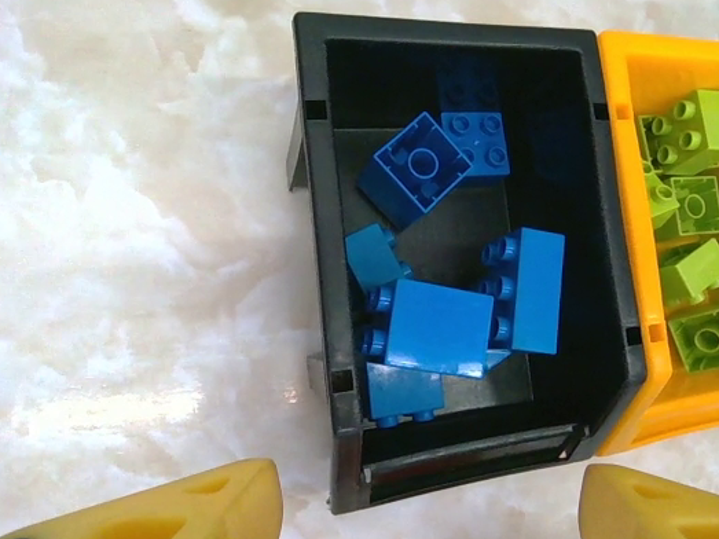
- shift to point the gripper at the black bin seen at 436,29: Right: 0 cm / up: 7 cm.
- the black bin seen at 436,29 forward offset from the jaw tips along the tool axis: 15 cm.
